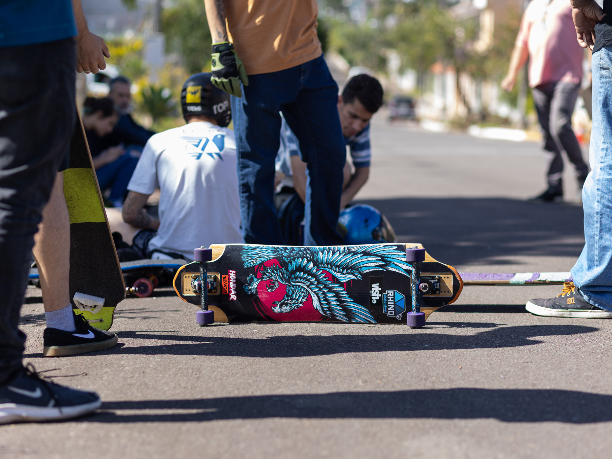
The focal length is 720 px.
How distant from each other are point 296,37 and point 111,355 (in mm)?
1858

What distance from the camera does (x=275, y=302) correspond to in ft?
10.6

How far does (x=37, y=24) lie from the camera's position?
2061 mm

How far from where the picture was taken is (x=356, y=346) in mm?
2928

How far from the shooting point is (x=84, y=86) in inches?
629

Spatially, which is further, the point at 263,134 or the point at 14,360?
the point at 263,134

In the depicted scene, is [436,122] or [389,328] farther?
[436,122]

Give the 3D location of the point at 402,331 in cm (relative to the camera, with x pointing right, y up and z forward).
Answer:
(42, -45, 316)

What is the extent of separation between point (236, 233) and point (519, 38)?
16.8ft

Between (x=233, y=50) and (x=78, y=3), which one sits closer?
(x=78, y=3)

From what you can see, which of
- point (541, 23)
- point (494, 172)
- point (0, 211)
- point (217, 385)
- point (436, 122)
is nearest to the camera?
point (0, 211)

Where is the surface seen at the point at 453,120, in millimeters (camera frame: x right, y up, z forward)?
(7872, 5821, 38287)

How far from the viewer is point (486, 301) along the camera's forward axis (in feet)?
12.5

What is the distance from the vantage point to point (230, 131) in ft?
14.0

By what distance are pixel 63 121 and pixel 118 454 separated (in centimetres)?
96

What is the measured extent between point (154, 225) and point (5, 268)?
7.69 feet

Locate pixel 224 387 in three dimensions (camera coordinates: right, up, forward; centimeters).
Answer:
(-28, -54, 245)

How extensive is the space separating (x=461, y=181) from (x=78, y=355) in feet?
29.0

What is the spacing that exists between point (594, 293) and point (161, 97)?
11306mm

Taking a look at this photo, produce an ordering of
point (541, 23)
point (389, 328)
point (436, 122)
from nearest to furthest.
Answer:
1. point (389, 328)
2. point (541, 23)
3. point (436, 122)

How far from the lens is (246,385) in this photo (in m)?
2.48

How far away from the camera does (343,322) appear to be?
325 centimetres

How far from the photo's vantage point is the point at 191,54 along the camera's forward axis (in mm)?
37596
